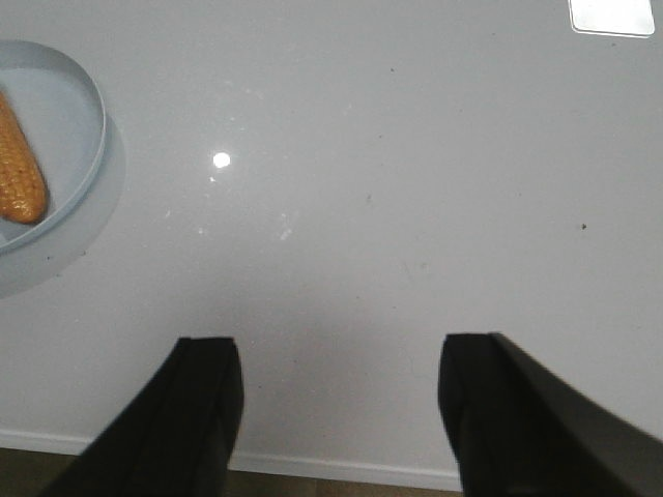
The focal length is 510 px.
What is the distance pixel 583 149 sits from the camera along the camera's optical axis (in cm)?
38.6

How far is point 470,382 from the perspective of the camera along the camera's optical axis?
0.096 m

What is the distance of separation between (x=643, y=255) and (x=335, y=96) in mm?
250

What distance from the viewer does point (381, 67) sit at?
16.40 inches

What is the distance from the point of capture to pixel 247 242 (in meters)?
0.355

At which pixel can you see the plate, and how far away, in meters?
(91, 97), 0.400 meters

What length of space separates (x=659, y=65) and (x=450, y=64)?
6.70 inches

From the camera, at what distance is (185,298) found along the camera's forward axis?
0.340m

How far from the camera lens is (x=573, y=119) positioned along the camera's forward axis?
39.7 cm

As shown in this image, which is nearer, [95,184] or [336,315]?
[336,315]

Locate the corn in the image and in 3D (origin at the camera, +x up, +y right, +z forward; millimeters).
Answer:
(20,171), at (43, -203, 340)

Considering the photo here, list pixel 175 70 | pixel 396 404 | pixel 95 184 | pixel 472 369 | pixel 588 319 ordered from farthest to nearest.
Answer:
1. pixel 175 70
2. pixel 95 184
3. pixel 588 319
4. pixel 396 404
5. pixel 472 369

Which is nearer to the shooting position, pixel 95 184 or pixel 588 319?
pixel 588 319

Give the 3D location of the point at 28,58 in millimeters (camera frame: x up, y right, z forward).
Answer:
(143, -241, 413)

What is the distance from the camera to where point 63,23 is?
0.434 metres

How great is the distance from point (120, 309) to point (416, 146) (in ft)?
0.786

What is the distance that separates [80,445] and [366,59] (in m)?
0.343

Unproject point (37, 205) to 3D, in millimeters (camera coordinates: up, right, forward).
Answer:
(21, -194, 343)

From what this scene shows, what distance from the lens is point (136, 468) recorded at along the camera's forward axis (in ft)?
0.244
